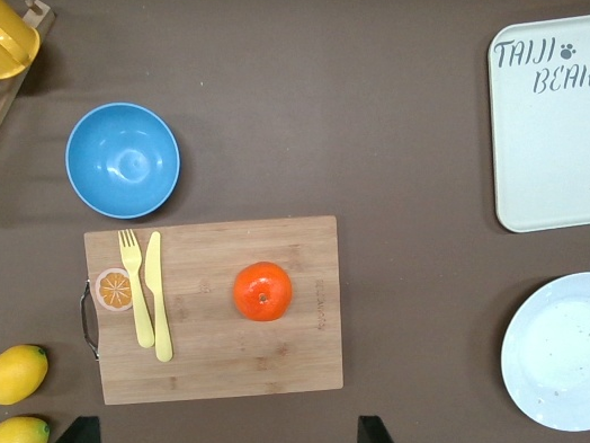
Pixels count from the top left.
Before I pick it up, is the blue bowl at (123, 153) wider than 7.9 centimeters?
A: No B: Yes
B: Yes
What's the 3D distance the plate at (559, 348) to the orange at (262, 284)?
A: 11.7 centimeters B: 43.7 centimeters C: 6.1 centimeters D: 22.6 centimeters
B: 43.7 centimeters
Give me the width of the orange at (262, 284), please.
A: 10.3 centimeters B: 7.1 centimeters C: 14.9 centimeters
B: 7.1 centimeters
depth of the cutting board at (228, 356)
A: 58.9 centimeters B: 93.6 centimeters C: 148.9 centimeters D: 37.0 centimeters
A: 58.9 centimeters
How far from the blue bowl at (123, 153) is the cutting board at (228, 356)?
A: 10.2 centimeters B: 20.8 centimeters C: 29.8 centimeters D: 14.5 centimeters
C: 29.8 centimeters
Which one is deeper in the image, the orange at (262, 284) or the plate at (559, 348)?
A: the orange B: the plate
B: the plate
